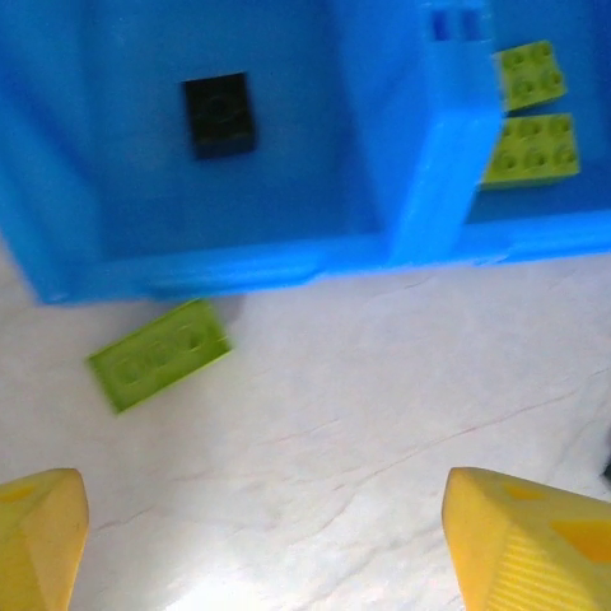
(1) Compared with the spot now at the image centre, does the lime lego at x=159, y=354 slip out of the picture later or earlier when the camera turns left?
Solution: Later.
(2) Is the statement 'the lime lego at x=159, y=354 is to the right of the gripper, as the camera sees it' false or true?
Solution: False.
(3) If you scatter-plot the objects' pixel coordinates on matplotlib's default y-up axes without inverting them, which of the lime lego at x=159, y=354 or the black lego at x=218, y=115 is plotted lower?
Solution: The black lego.
